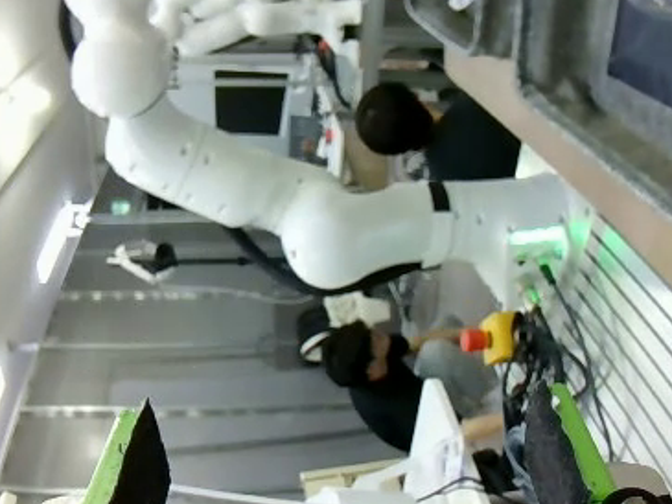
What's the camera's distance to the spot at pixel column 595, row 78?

Approximately 0.55 m.

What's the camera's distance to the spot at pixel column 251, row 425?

Approximately 3.71 m.

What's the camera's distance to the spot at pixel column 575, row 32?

Approximately 0.54 m.

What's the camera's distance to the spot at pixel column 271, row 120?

Approximately 3.17 m.

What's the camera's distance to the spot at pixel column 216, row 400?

Approximately 3.84 m.

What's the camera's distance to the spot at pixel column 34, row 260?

Approximately 3.97 m.

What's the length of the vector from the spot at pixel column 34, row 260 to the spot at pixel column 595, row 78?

Approximately 4.04 m.

